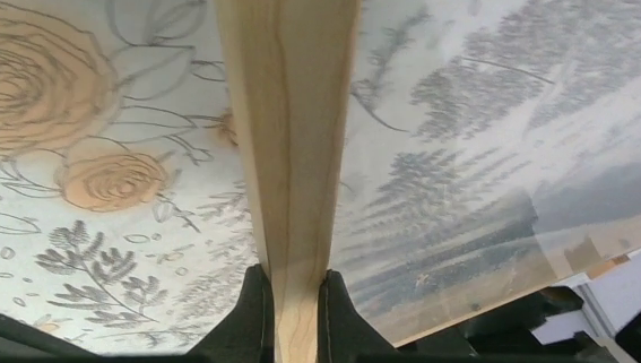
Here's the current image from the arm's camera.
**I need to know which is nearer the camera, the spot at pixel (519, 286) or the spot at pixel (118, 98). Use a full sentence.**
Of the two, the spot at pixel (519, 286) and the spot at pixel (118, 98), the one nearest the camera is the spot at pixel (118, 98).

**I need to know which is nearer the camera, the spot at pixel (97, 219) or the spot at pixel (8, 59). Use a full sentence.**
Of the two, the spot at pixel (97, 219) and the spot at pixel (8, 59), the one nearest the camera is the spot at pixel (8, 59).

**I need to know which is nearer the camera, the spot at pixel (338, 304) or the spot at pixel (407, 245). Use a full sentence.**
Of the two, the spot at pixel (338, 304) and the spot at pixel (407, 245), the one nearest the camera is the spot at pixel (338, 304).

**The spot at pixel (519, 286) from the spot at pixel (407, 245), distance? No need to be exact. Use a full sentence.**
From the spot at pixel (519, 286) to the spot at pixel (407, 245) it is 14 cm.

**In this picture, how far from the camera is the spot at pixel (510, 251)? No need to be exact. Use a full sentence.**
The spot at pixel (510, 251) has a depth from the camera of 37 cm.

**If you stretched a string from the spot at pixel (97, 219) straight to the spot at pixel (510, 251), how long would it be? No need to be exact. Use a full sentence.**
distance from the spot at pixel (97, 219) to the spot at pixel (510, 251) is roughly 32 cm

